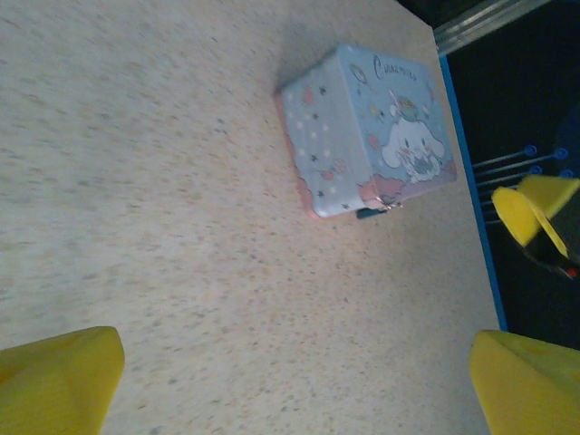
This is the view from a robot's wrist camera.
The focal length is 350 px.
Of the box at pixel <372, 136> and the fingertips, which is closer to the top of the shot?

the box at pixel <372, 136>

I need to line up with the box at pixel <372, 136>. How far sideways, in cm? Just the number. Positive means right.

+5.8

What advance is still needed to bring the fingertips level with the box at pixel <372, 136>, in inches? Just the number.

8.0

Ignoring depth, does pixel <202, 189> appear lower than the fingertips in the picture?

no

